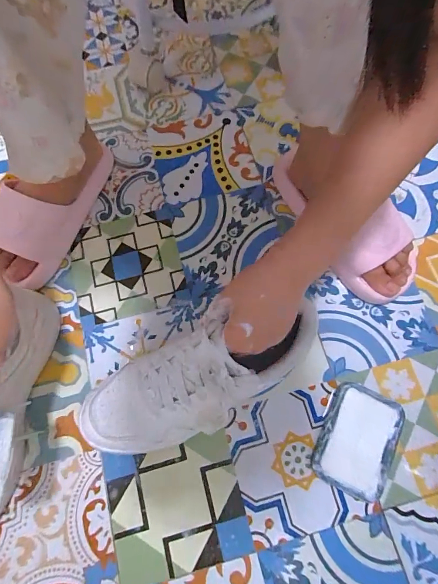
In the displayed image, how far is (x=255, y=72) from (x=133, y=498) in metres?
0.66

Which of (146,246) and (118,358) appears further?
(146,246)

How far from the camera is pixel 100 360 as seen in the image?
16.85 inches

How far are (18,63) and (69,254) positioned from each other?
26.0 centimetres

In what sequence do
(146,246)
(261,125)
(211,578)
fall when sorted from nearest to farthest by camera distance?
(211,578) < (146,246) < (261,125)

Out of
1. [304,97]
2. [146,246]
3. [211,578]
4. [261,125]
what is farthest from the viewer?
[261,125]

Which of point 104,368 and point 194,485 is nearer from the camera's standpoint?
point 194,485

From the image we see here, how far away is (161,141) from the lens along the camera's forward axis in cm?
52.8

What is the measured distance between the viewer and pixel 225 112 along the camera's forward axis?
1.787 feet

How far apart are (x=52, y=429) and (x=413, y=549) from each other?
43.5cm

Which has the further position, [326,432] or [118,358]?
[118,358]

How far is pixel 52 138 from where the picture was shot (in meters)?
0.30

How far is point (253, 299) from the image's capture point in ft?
0.97

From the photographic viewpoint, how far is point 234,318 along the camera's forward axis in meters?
0.31

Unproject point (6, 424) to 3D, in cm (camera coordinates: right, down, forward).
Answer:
(-18.5, 11.5, 28.6)

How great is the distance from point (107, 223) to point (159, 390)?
0.867 ft

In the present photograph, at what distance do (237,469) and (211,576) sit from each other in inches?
4.30

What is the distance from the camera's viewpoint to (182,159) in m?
0.52

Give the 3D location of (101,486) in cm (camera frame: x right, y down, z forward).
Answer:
(-13.8, 22.8, 38.6)

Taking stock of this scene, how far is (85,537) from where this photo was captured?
370 millimetres

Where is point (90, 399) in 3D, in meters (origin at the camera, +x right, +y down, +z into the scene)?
(-0.144, 0.120, 0.369)

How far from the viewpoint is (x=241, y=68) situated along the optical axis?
56.6 centimetres

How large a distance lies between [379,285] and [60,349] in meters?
0.42
